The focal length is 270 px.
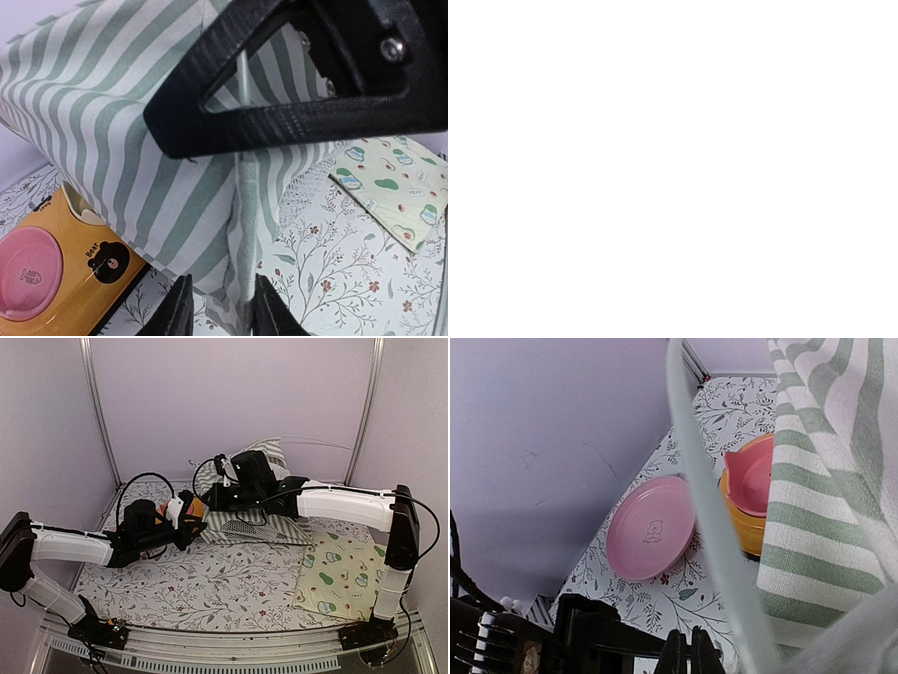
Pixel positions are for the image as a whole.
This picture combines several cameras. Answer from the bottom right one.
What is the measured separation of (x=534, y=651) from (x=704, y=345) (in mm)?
682

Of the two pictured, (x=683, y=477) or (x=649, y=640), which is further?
(x=683, y=477)

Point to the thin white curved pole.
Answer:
[708, 519]

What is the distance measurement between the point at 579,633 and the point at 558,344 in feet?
1.778

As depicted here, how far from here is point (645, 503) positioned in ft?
1.697

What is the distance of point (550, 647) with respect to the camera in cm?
10.6

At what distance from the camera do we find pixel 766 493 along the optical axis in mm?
363

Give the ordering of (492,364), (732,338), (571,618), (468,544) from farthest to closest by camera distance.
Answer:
(732,338)
(468,544)
(492,364)
(571,618)

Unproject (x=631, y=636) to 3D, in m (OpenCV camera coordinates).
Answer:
(-0.025, 0.076, 0.143)

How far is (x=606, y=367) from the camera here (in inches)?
21.20

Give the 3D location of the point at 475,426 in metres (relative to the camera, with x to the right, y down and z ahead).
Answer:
(-0.382, -0.149, 0.406)

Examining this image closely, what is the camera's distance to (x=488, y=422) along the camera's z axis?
0.420 metres

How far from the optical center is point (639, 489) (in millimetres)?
526

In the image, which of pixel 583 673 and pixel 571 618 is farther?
pixel 571 618

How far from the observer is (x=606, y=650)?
0.139m

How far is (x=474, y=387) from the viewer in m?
0.377

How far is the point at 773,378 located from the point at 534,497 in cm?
56.9

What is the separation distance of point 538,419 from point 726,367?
46.2 centimetres
